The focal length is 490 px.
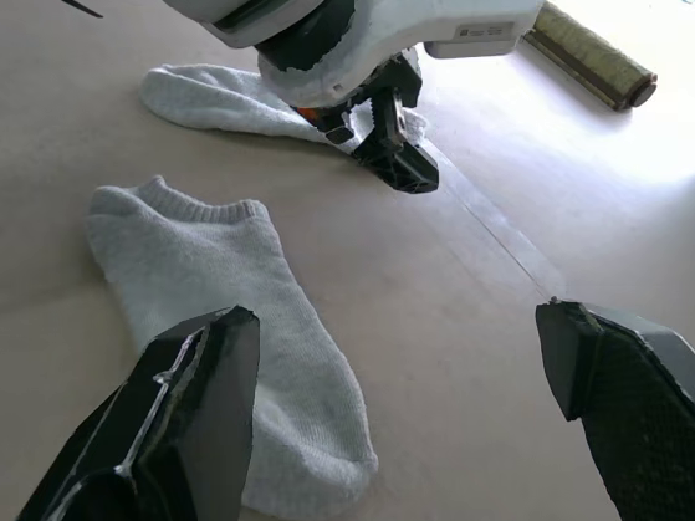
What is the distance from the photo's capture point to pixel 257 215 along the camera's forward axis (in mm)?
233

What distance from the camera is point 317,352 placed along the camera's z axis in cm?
19.2

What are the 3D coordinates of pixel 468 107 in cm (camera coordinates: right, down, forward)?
(8.8, -11.1, 35.3)

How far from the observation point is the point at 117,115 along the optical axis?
265mm

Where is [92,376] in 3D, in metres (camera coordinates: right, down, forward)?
(-0.089, 0.040, 0.171)

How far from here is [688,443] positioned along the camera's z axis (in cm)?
6.0

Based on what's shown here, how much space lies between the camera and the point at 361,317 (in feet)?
0.683

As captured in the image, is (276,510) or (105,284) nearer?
(276,510)

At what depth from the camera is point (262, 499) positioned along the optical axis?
15.4 centimetres

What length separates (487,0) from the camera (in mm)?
179

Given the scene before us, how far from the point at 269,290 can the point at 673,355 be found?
0.159 meters

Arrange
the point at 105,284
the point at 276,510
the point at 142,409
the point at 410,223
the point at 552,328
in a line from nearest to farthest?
the point at 142,409, the point at 552,328, the point at 276,510, the point at 105,284, the point at 410,223

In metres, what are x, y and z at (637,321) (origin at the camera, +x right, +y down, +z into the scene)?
(0.048, 0.010, 0.078)

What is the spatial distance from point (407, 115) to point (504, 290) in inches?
5.64

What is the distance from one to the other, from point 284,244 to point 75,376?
0.099 metres

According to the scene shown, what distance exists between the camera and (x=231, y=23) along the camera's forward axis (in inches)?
6.96

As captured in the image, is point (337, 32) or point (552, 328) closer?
point (552, 328)

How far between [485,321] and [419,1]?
0.448 feet

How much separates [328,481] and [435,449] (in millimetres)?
42

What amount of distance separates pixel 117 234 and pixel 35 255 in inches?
1.24

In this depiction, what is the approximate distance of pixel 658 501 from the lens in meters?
0.066

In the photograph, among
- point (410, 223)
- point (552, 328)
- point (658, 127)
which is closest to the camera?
point (552, 328)

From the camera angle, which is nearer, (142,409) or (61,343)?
(142,409)
